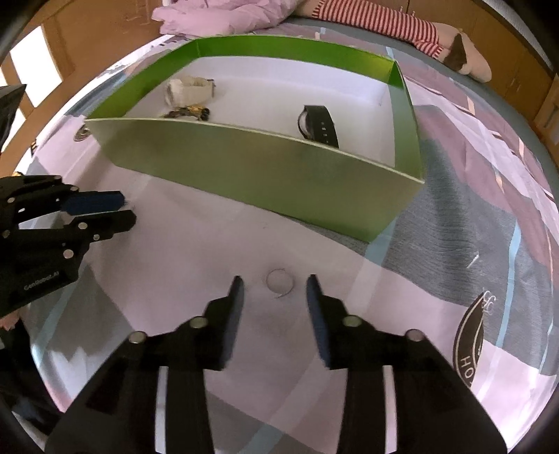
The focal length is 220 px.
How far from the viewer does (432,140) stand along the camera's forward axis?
17.4 centimetres

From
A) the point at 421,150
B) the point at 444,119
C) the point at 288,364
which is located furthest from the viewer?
the point at 444,119

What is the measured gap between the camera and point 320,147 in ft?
0.29

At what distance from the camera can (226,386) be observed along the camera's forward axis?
0.346 feet

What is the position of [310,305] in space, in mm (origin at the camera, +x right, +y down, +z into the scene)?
(18, 41, 107)

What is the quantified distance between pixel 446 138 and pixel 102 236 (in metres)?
0.37

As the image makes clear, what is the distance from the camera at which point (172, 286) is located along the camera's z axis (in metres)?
0.13

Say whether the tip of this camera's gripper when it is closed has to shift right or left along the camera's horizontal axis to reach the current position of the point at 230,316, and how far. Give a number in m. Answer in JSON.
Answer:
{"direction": "left", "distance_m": 0.021}

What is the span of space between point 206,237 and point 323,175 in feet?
0.31

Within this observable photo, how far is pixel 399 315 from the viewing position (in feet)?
0.40

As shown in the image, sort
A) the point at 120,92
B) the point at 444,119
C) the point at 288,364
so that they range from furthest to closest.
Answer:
1. the point at 444,119
2. the point at 120,92
3. the point at 288,364

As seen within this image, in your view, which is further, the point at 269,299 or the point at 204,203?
the point at 204,203

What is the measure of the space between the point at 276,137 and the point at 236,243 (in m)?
0.08

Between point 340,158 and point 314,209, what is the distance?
50mm

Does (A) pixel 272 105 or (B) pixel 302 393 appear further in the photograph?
(A) pixel 272 105

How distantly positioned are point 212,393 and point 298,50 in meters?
0.34

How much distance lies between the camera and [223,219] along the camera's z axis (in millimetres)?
157

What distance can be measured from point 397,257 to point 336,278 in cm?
5.1

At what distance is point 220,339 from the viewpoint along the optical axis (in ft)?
0.23

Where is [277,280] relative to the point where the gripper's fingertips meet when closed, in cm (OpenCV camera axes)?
(-0.1, -0.2, 0.8)

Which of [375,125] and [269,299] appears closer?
[269,299]

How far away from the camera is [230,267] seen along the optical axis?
0.463 feet

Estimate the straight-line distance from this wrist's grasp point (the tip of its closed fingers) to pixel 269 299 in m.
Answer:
0.01

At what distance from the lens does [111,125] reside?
0.12 meters

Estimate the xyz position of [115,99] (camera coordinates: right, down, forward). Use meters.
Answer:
(-0.172, -0.137, 0.150)

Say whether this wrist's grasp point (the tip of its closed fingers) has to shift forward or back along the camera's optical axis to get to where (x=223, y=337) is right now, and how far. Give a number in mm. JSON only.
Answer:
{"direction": "back", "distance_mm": 57}

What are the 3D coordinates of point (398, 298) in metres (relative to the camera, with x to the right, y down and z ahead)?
(0.086, 0.050, 0.128)
